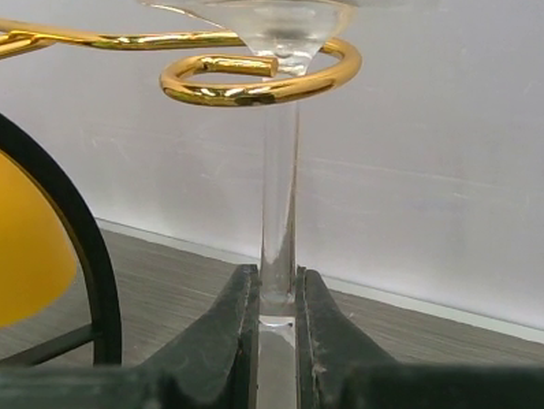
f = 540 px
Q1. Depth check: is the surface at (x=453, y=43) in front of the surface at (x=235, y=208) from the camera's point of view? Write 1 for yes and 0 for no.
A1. 1

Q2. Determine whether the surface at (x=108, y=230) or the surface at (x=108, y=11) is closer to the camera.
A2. surface at (x=108, y=11)

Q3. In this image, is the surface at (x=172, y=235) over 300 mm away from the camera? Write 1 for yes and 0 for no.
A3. 1

